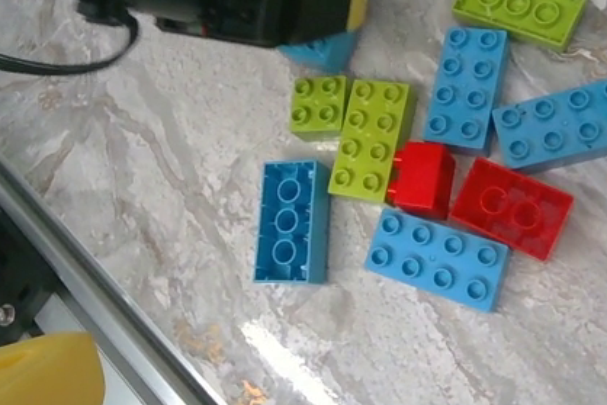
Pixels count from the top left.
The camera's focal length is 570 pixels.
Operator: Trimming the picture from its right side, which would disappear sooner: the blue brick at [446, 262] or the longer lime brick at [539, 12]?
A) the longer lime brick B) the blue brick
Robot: A) the longer lime brick
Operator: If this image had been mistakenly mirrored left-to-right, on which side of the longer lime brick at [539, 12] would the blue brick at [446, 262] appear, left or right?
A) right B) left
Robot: A) right
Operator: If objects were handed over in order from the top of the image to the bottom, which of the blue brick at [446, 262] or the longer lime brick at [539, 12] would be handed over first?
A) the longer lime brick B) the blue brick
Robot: A) the longer lime brick
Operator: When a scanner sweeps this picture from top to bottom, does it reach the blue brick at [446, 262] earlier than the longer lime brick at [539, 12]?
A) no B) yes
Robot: A) no
